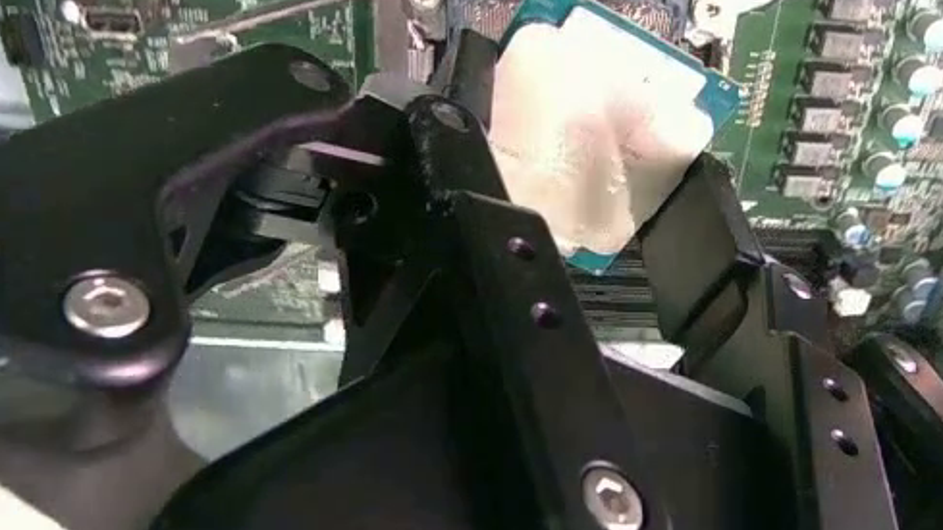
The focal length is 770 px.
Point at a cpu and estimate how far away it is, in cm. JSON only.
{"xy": [610, 132], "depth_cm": 14.5}
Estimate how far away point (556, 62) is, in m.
0.139
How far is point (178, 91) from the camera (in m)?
0.089
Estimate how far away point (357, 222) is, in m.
0.112
